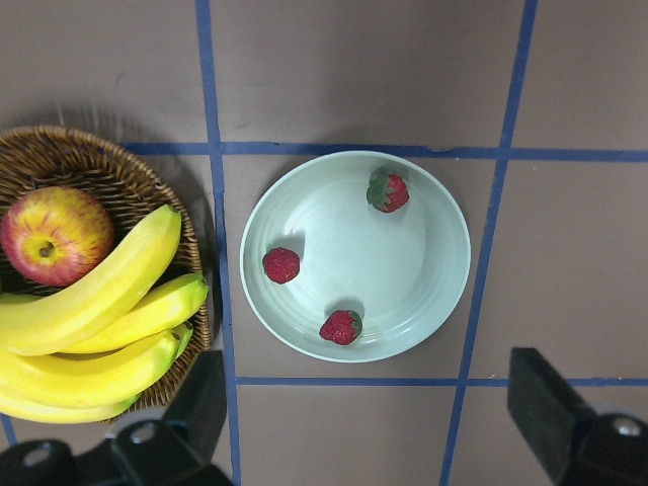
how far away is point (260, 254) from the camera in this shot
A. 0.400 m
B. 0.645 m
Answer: A.
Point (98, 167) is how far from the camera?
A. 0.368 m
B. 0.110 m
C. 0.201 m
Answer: A.
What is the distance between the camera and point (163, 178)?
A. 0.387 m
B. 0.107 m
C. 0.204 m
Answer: A.
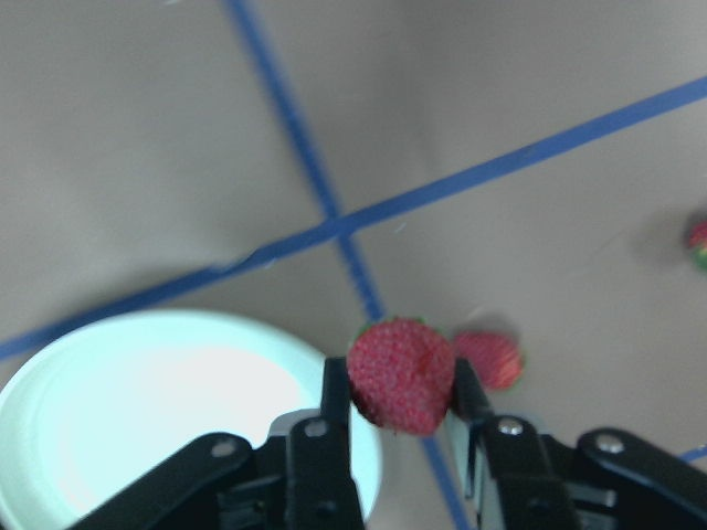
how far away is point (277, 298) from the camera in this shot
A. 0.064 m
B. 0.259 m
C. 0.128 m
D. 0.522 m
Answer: B.
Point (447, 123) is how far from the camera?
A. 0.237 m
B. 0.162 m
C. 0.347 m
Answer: A.
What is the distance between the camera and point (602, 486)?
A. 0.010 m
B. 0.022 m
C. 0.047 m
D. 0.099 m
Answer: D.
